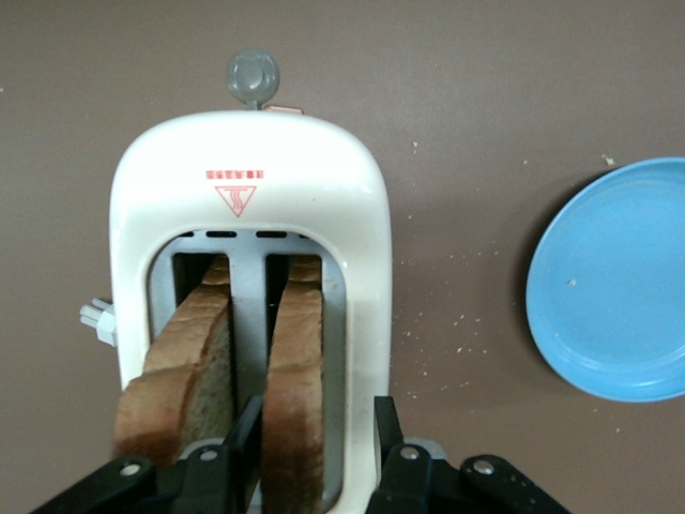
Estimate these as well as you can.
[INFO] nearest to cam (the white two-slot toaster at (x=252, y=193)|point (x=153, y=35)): The white two-slot toaster at (x=252, y=193).
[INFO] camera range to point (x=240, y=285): 187 mm.
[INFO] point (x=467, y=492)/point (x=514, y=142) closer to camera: Point (x=467, y=492).
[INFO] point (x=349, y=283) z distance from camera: 183 mm.
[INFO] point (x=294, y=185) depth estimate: 173 mm.
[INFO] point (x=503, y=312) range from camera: 353 mm.
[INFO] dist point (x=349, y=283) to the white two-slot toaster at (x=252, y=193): 57 mm.
